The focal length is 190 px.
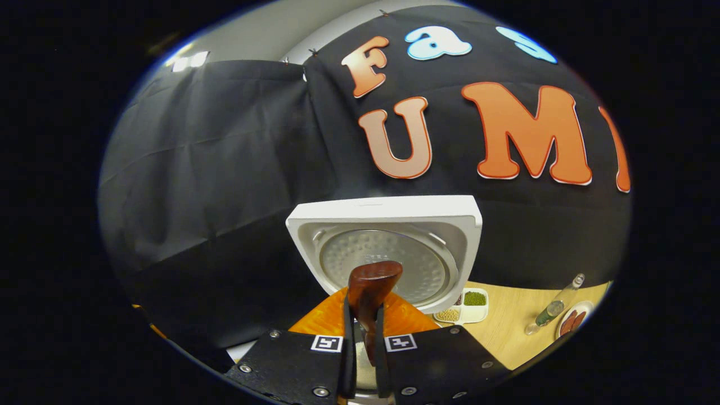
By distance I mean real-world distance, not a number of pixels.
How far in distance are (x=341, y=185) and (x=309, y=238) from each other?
2.321 ft

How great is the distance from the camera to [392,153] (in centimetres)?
62.1

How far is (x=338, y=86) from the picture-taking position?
0.658 metres

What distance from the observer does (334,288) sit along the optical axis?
0.275m

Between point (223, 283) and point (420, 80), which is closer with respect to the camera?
point (420, 80)

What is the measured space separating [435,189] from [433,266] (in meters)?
0.414

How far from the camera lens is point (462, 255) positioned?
165mm

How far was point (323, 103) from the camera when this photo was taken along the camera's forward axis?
0.754 metres

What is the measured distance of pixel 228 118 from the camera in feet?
1.770

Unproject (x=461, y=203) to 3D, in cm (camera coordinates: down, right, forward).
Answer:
(-0.4, 10.0, 16.1)

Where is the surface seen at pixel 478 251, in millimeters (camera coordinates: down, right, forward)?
(174, 398, 503)

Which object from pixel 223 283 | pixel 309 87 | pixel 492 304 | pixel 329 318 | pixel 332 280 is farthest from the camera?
pixel 309 87

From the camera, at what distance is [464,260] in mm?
165

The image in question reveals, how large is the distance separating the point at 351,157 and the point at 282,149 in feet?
1.075

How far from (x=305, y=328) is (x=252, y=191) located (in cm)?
75.1

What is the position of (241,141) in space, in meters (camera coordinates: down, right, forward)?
(-0.317, -0.518, 0.602)

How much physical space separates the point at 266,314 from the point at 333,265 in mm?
999

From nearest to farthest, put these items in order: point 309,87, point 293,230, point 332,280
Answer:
point 293,230
point 332,280
point 309,87

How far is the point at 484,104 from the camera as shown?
32.8cm

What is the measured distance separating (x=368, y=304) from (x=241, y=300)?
1000 mm

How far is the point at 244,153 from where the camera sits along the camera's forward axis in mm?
622

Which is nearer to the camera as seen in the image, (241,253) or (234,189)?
(234,189)

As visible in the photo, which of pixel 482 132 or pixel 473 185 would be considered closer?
pixel 482 132
